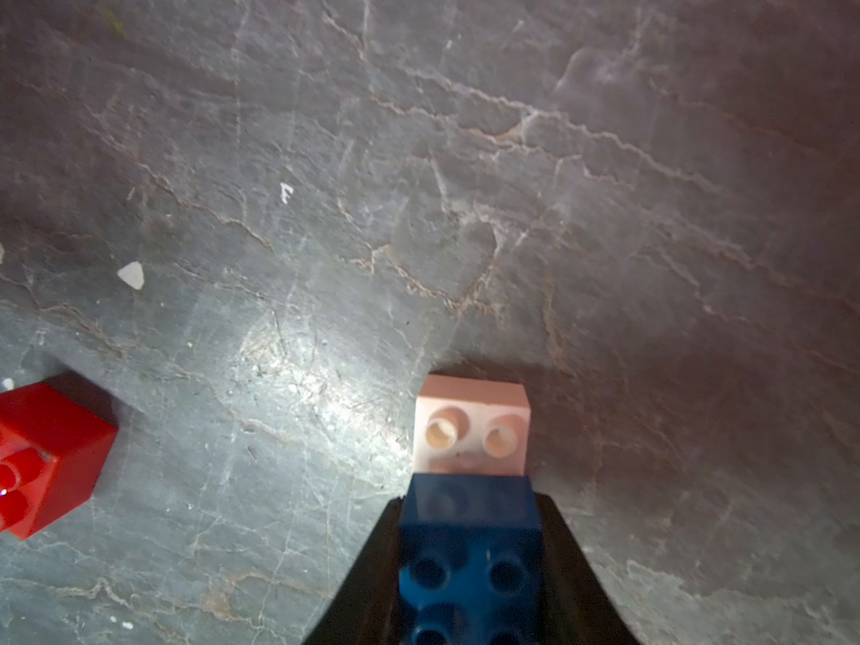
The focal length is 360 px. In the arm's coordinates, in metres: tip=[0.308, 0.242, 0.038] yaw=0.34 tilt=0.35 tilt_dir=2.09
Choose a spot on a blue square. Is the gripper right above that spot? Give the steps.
Blue square: pixel (470, 559)
Where the gripper would land: (462, 522)
Gap right in the image ~ 0.002 m
Gap up in the image ~ 0.003 m
Image right, in the arm's axes = (cos(yaw), sin(yaw)) = (cos(0.34), sin(0.34)) = (0.943, 0.333)
Image up, in the arm's axes = (-sin(yaw), cos(yaw)) = (-0.333, 0.943)
Move = gap right * image right + gap up * image up = 0.002 * (0.943, 0.333) + 0.003 * (-0.333, 0.943) = (0.001, 0.003) m
Goal = tip + move = (0.308, 0.242) + (0.001, 0.003) = (0.309, 0.245) m
Length of the move = sqrt(0.001**2 + 0.003**2) = 0.003 m
Lined up (within 0.02 m)? 0.003 < 0.02, so yes
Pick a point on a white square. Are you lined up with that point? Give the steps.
White square: pixel (472, 424)
Where the gripper would land: (462, 522)
Gap right in the image ~ 0.002 m
Gap up in the image ~ 0.023 m
Image right, in the arm's axes = (cos(yaw), sin(yaw)) = (cos(0.34), sin(0.34)) = (0.943, 0.333)
Image up, in the arm's axes = (-sin(yaw), cos(yaw)) = (-0.333, 0.943)
Move = gap right * image right + gap up * image up = 0.002 * (0.943, 0.333) + 0.023 * (-0.333, 0.943) = (-0.006, 0.022) m
Goal = tip + move = (0.308, 0.242) + (-0.006, 0.022) = (0.302, 0.264) m
Length of the move = sqrt((-0.006)**2 + 0.022**2) = 0.023 m
Lined up (within 0.02 m)? 0.023 >= 0.02, so no
